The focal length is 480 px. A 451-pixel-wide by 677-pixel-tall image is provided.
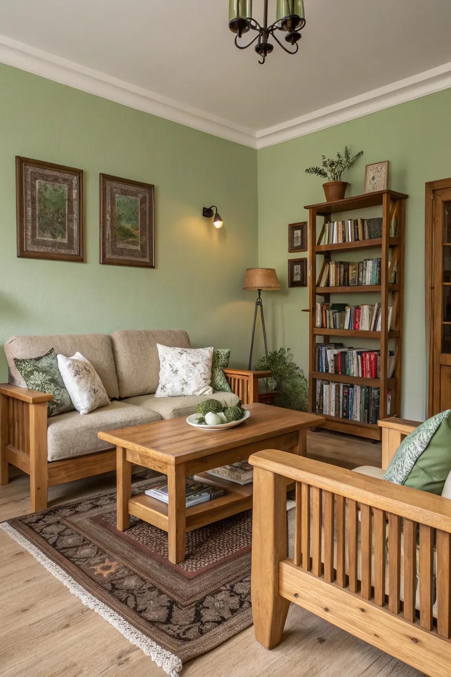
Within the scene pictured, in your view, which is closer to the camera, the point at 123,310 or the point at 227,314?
the point at 123,310

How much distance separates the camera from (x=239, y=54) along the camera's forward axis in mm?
3359

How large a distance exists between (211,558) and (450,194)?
10.4 feet

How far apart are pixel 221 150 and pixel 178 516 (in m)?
3.70

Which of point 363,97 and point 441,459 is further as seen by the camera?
point 363,97

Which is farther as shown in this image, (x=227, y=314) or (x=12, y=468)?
(x=227, y=314)

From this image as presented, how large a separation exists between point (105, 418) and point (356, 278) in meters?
2.40

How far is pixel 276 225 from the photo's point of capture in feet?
16.2

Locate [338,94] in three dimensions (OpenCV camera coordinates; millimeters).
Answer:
(961, -2070, 4035)

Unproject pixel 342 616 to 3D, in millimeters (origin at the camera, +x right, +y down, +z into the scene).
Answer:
(319, 755, 1295)

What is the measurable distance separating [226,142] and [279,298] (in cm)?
163

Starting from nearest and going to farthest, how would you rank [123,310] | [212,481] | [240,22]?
[240,22], [212,481], [123,310]

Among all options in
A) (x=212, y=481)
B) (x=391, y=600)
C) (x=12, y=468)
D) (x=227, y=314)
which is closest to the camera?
(x=391, y=600)

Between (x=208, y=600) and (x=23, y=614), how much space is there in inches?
25.9

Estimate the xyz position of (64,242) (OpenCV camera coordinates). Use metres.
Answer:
(-1.20, -0.72, 3.54)

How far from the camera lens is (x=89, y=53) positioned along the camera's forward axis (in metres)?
3.36

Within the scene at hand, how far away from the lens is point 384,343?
145 inches

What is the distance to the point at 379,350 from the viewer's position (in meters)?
3.92

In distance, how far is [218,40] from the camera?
125 inches

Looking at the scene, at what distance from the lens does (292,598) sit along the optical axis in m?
1.42

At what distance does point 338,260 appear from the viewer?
4.34 metres

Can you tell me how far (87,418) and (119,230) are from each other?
5.70 ft

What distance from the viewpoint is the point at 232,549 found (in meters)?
2.15
